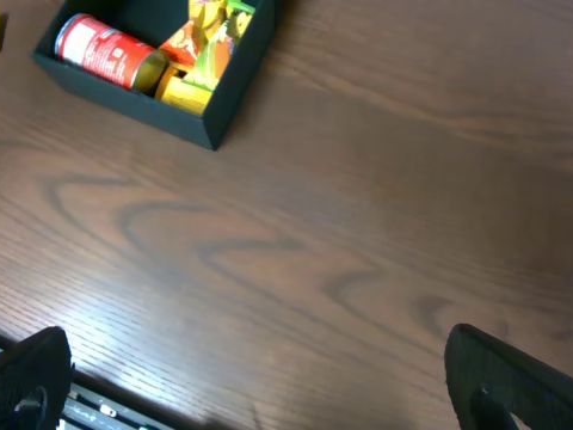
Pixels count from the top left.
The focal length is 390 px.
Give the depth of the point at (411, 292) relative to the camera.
0.409 m from the camera.
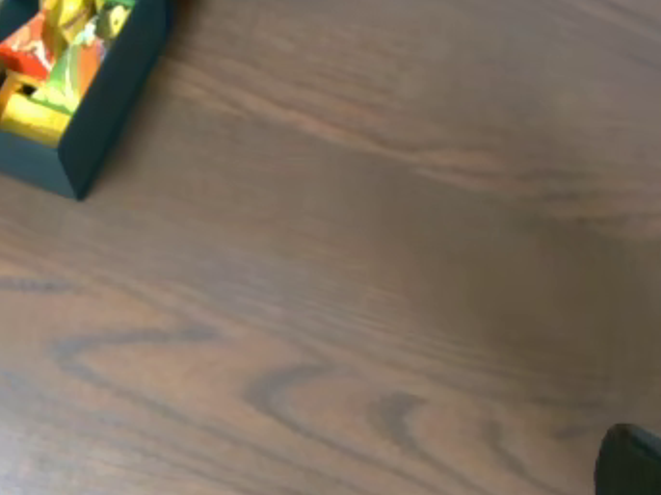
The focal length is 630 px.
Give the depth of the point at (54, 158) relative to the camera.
0.396 m from the camera.
